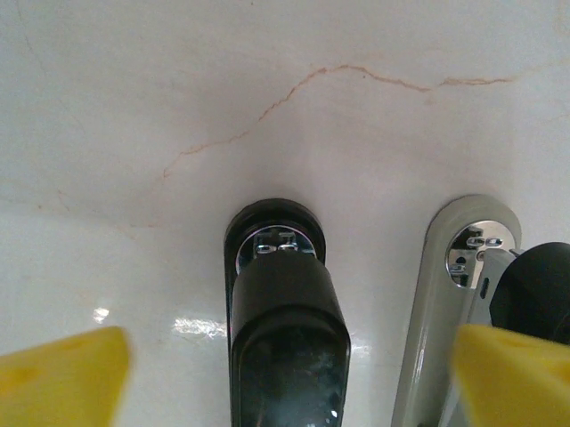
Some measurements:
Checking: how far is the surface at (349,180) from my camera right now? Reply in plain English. Roughly 12.7 centimeters.
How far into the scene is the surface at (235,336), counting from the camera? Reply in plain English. Looks like 8.1 centimeters.
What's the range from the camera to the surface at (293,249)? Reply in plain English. About 11.6 centimeters.
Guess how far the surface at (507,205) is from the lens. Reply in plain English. That's 13.8 centimeters.
